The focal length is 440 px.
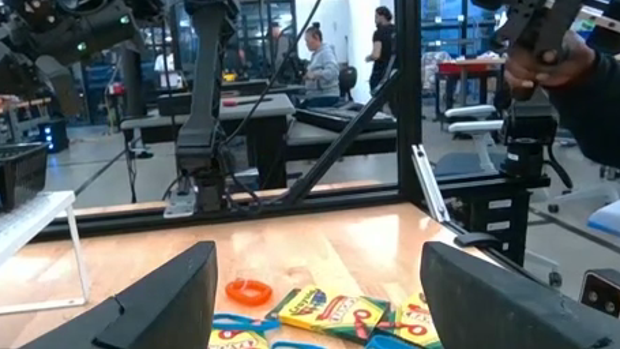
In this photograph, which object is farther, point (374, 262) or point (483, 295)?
point (374, 262)

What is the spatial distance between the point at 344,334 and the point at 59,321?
1.038 feet

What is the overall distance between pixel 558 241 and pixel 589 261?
243mm

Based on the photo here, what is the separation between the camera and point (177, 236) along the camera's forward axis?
704mm

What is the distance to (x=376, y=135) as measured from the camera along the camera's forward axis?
1041 millimetres

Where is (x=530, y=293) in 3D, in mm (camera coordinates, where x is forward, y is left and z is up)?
(78, -38, -21)

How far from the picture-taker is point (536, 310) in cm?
7.1

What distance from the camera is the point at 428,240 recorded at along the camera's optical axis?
64.8cm

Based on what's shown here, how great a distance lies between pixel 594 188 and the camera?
9.613ft

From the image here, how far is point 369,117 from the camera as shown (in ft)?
2.531

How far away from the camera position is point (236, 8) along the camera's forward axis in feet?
2.551

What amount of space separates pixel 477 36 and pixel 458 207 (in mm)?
4377

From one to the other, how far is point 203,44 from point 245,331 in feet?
1.688

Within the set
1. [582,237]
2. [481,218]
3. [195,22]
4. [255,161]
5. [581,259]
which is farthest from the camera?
[582,237]

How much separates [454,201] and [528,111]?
0.694ft

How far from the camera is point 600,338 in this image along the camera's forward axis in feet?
0.207

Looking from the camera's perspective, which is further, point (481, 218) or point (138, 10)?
point (481, 218)

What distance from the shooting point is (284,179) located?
119.3 centimetres

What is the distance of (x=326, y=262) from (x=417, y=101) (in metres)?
0.349

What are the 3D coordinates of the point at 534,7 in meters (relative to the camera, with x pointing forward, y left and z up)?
(0.421, -0.207, 0.154)

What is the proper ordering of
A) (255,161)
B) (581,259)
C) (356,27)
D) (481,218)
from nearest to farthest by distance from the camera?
(481,218) → (255,161) → (581,259) → (356,27)

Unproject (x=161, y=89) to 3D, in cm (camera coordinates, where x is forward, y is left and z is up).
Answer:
(121.7, 41.9, 24.0)
